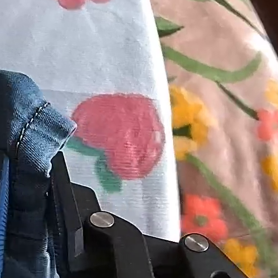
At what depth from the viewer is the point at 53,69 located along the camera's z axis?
0.541 ft

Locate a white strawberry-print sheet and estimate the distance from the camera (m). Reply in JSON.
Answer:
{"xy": [14, 7], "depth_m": 0.185}

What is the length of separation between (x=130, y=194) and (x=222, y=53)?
514mm

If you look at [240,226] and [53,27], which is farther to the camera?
[240,226]

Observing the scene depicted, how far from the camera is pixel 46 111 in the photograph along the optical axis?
12.0cm

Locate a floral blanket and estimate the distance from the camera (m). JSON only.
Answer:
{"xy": [236, 67], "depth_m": 0.579}

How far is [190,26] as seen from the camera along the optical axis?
24.10 inches

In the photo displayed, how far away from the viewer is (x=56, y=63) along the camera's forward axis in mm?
168

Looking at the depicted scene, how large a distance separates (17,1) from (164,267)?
0.19m

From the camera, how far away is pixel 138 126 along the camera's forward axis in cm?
15.9

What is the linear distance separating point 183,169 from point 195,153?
3.4 cm

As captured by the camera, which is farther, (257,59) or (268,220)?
(257,59)

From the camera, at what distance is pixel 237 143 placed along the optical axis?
1.610ft

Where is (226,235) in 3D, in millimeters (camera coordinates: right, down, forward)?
(132, 136, 416)

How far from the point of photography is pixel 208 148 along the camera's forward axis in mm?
477

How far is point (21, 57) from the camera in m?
0.17

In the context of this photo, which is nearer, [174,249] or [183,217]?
[174,249]

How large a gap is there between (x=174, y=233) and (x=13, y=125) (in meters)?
0.09

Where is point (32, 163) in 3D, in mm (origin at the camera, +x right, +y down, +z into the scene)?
(-39, 10, 110)
